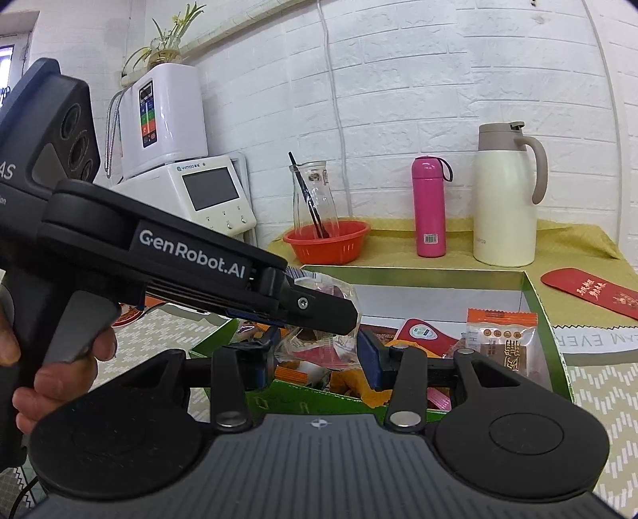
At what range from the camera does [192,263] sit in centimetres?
7.6

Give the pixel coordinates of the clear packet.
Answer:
(331, 349)

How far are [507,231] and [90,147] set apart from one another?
561 mm

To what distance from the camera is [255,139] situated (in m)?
0.756

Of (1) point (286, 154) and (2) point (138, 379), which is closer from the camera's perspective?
(2) point (138, 379)

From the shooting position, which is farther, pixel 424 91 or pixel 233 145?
pixel 233 145

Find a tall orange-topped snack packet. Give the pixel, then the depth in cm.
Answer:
[506, 339], 16.4 cm

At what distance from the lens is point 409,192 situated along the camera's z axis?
0.628 m

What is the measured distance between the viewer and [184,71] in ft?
2.038

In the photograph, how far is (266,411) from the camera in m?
0.198

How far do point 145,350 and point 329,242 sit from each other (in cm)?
36.4

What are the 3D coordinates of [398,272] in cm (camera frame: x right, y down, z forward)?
(9.1, 1.4, 33.7)

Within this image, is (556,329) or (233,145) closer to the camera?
(556,329)

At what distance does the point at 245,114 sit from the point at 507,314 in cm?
79.5

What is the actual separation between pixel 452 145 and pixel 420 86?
0.147 m

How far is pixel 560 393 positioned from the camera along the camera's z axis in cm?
12.4

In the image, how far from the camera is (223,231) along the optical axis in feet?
2.308

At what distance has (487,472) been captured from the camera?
36 millimetres

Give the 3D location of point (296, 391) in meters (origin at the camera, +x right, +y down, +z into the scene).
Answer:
(-0.015, 0.081, 0.172)
